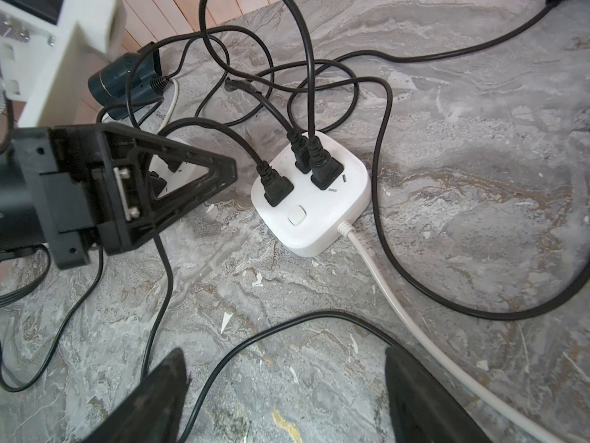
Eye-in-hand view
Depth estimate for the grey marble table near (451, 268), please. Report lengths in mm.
About 195 mm.

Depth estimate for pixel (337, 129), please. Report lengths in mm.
About 288 mm.

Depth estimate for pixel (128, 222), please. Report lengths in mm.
About 142 mm.

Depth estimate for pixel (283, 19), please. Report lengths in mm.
About 419 mm.

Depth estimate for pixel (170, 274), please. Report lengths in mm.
About 310 mm.

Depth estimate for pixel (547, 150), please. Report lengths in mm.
About 198 mm.

